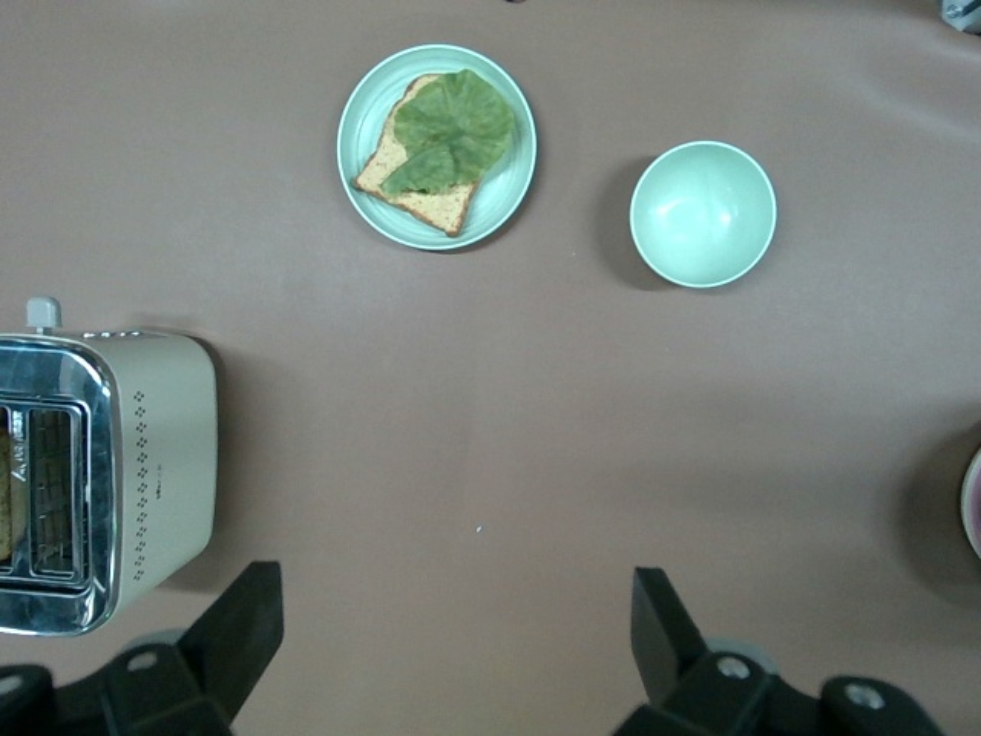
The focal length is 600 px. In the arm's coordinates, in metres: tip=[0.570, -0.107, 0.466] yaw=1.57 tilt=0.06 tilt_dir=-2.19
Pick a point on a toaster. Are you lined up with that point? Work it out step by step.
Toaster: pixel (108, 413)
Spot straight below the gripper: (506, 408)
Error right in the picture ~ -0.311 m
Error up in the picture ~ 0.021 m
Picture right, in the arm's axes = (cos(yaw), sin(yaw)) = (cos(1.57), sin(1.57)) = (0.001, 1.000)
Picture up, in the arm's axes = (-sin(yaw), cos(yaw)) = (-1.000, 0.001)
Move = error right * picture right + error up * picture up = -0.311 * (0.001, 1.000) + 0.021 * (-1.000, 0.001) = (-0.021, -0.311) m
Goal = tip + move = (0.570, -0.107) + (-0.021, -0.311) = (0.549, -0.418) m
Distance to move = sqrt((-0.021)**2 + (-0.311)**2) = 0.312 m
Lined up (within 0.02 m)? 0.312 >= 0.02, so no
